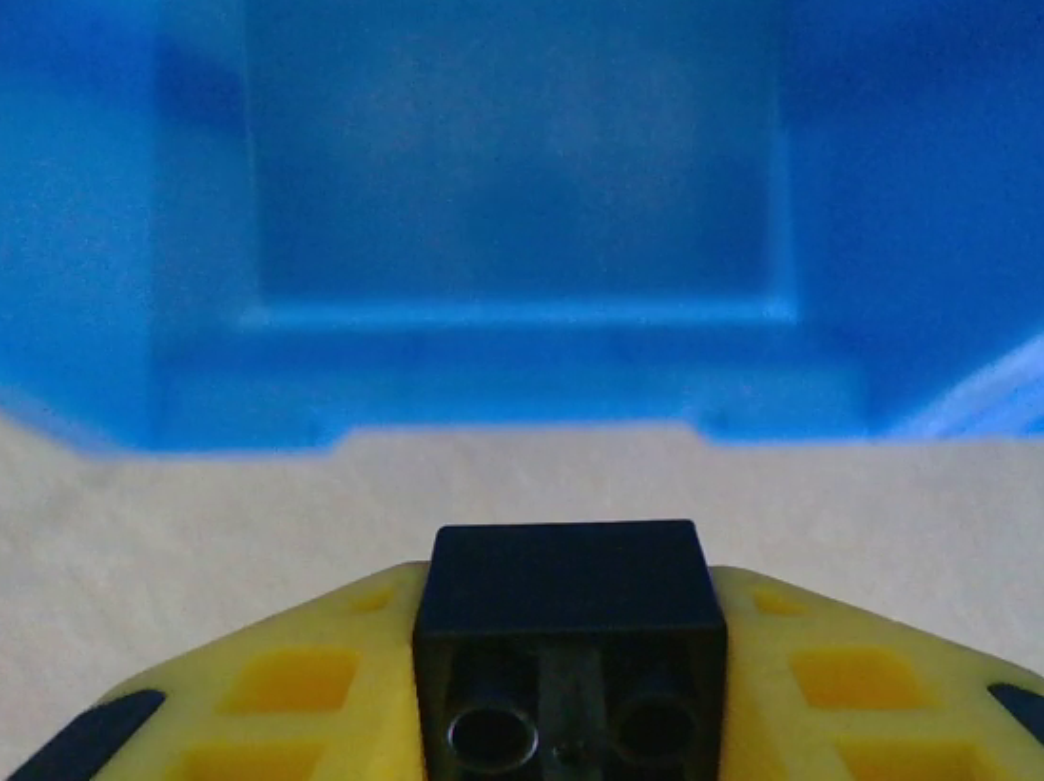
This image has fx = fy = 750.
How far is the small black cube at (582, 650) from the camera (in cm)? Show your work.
Actual size ≈ 3.0 cm
Edges: (415, 650), (725, 650)
Apparent size = 725 − 415 = 310 px
Distance = focal length × actual size / apparent size = 750 × 3.0 / 310 = 7.3 cm
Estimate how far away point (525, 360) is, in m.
0.139
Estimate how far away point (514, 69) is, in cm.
17.4
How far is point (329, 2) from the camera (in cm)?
16.9
